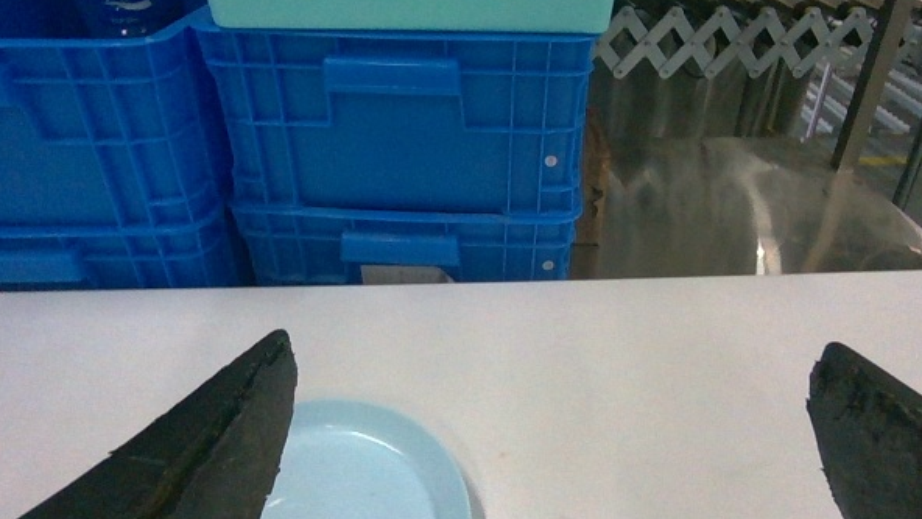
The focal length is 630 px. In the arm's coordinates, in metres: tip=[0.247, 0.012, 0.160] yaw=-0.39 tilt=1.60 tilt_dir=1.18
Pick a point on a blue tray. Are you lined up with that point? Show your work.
Blue tray: at (369, 497)
Where the gripper would land if lowered vertically: below the image
Gap right in the image: about -0.081 m
Gap up in the image: about 0.161 m
Image right, in the arm's axes = (cos(yaw), sin(yaw)) = (cos(-0.39), sin(-0.39)) = (0.925, -0.380)
Image up, in the arm's axes = (-sin(yaw), cos(yaw)) = (0.380, 0.925)
Move = gap right * image right + gap up * image up = -0.081 * (0.925, -0.380) + 0.161 * (0.380, 0.925) = (-0.014, 0.180) m
New position = tip + move = (0.247, 0.012) + (-0.014, 0.180) = (0.233, 0.192) m
Length of the move = sqrt((-0.014)^2 + 0.180^2) = 0.181 m
Lined up (within 0.02 m)? 0.181 >= 0.02, so no
